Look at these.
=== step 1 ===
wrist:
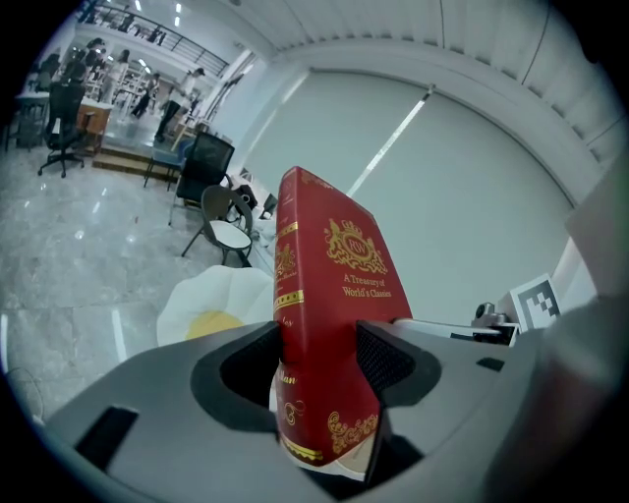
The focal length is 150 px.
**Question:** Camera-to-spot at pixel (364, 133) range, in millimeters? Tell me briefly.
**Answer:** It's about 1055 millimeters away.

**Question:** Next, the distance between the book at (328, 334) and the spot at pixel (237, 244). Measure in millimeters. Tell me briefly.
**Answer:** About 1160 millimeters.

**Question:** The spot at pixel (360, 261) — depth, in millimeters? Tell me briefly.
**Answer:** Maybe 124 millimeters.

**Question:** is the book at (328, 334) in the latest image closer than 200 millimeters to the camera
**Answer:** yes

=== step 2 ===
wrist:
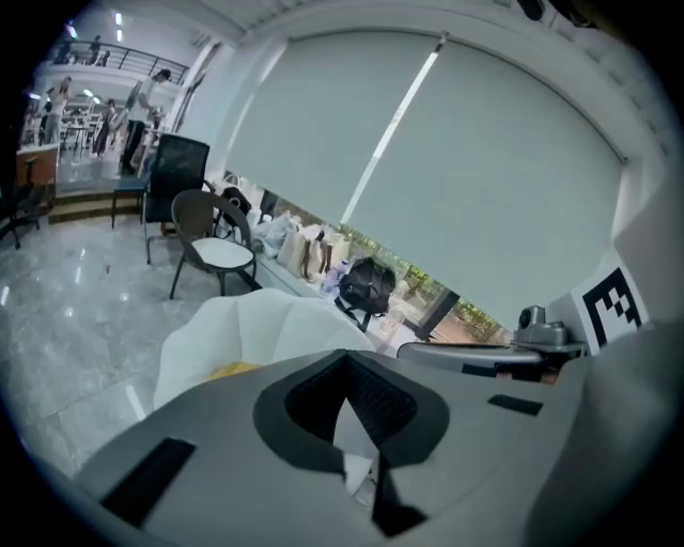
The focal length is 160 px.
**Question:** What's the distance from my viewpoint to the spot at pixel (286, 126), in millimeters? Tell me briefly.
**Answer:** It's about 1008 millimeters away.

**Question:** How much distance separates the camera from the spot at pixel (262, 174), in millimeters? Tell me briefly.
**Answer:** Depth: 1184 millimeters.

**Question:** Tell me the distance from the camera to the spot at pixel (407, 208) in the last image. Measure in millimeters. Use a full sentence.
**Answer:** The spot at pixel (407, 208) in the last image sits about 838 millimeters away.

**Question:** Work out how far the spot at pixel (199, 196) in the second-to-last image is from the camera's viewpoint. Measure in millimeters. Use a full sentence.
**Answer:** The camera is 1140 millimeters from the spot at pixel (199, 196) in the second-to-last image.

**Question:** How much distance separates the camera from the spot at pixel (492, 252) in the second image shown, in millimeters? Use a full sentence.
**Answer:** The spot at pixel (492, 252) in the second image shown sits about 696 millimeters away.

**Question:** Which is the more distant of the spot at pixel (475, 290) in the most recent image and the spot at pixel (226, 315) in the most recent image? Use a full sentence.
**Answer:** The spot at pixel (475, 290) in the most recent image, it's more distant.

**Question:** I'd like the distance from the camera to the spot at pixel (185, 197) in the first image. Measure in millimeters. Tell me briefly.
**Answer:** It's about 1035 millimeters away.

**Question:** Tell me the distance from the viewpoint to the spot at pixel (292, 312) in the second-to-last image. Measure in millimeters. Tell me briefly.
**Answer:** 85 millimeters from the camera.

